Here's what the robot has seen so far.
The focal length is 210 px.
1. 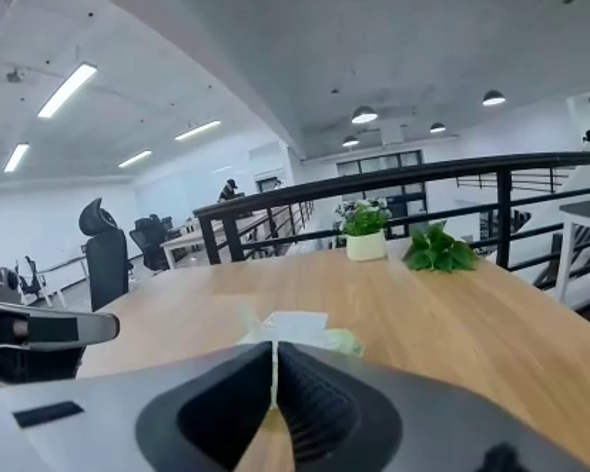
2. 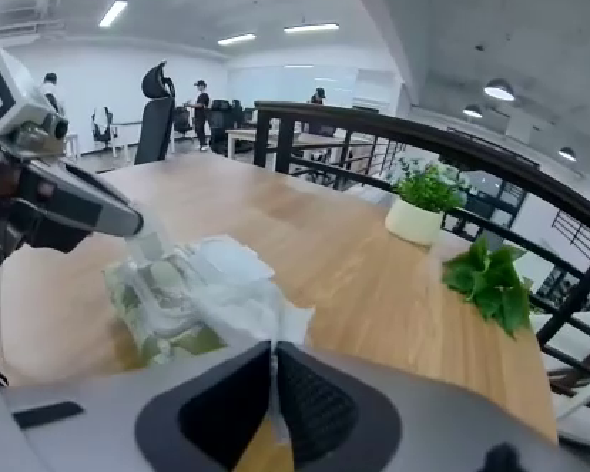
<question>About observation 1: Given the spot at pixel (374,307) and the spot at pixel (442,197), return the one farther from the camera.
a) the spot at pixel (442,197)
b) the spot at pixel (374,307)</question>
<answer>a)</answer>
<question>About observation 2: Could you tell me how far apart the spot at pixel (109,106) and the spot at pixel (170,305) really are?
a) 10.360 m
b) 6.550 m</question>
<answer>b)</answer>
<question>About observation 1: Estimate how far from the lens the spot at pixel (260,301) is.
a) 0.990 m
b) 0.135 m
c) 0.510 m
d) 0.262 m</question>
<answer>c)</answer>
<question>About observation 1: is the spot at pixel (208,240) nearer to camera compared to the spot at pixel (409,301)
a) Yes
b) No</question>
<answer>b)</answer>
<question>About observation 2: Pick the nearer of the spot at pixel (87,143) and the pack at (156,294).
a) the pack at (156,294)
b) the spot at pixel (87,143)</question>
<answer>a)</answer>
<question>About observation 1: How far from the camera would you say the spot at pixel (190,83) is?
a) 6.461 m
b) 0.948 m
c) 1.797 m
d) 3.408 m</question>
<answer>d)</answer>
